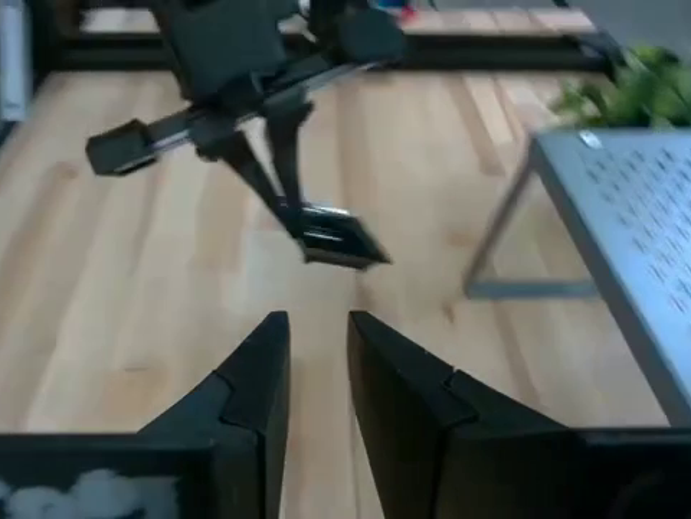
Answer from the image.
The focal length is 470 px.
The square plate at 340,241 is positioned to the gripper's right.
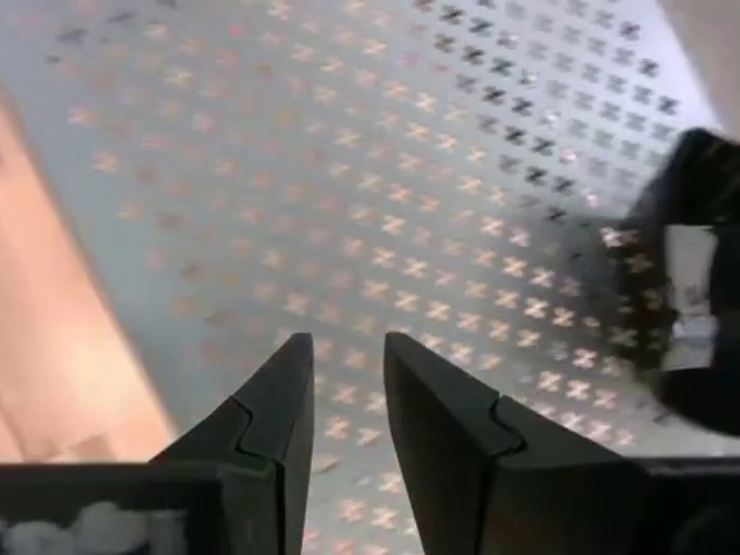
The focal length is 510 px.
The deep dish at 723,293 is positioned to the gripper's right.
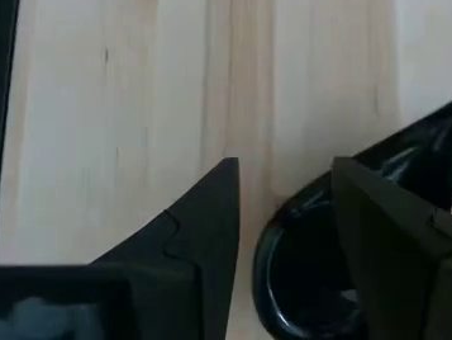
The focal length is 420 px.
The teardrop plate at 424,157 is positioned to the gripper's right.
